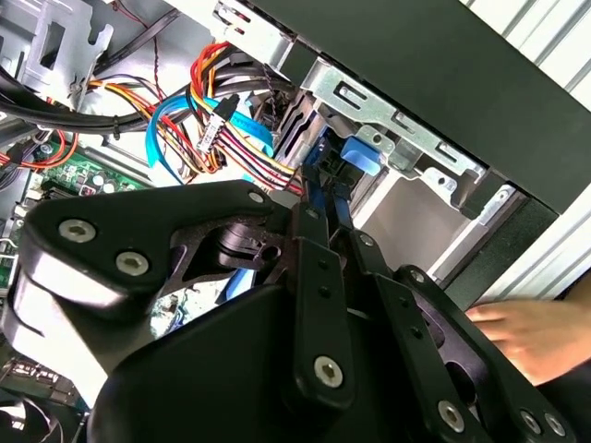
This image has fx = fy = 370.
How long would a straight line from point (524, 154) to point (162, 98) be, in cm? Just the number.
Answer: 21.5
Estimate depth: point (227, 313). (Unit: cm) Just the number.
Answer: 7.6
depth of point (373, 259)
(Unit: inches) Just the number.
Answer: 4.6
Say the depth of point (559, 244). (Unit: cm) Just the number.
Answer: 37.6
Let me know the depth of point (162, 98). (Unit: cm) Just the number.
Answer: 24.6
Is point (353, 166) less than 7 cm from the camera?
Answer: no
